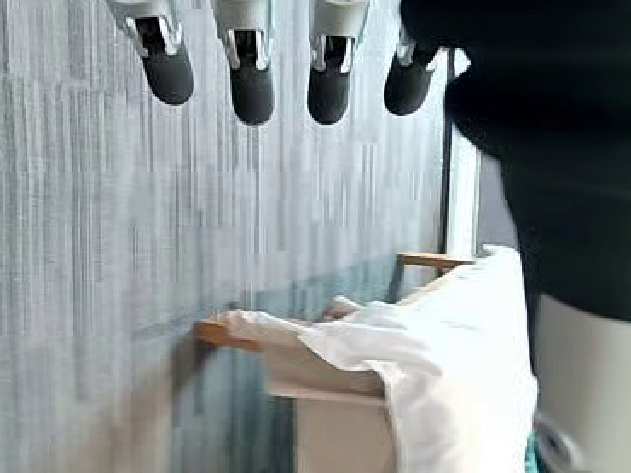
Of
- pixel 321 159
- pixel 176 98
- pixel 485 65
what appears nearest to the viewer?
pixel 485 65

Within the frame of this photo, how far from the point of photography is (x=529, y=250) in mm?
81

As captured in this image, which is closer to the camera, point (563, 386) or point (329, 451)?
point (563, 386)

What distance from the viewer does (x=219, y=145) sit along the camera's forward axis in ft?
3.450

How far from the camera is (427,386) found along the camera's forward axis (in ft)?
2.643

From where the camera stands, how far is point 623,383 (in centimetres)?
7.9

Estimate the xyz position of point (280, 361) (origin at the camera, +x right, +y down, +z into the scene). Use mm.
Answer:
(-60, 217, 928)

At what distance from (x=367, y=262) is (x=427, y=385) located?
900 mm

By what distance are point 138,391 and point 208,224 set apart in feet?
1.078

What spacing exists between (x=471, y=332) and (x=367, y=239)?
771 mm

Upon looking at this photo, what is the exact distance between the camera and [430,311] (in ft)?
3.270

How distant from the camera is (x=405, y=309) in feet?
3.057

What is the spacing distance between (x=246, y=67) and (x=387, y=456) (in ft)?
2.677

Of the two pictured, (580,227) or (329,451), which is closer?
(580,227)

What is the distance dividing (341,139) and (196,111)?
22.09 inches

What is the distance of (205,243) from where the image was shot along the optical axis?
1046 millimetres

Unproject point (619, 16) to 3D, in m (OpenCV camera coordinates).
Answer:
(0.031, -0.022, 0.053)

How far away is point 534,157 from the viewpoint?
0.221 feet

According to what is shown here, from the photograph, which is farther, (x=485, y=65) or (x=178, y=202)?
(x=178, y=202)

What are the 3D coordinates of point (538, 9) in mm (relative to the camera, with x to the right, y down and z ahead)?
(24, -25, 57)

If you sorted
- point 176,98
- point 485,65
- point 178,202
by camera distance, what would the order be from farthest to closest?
point 178,202, point 176,98, point 485,65

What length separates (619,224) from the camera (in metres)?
0.066

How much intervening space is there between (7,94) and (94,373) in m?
0.434
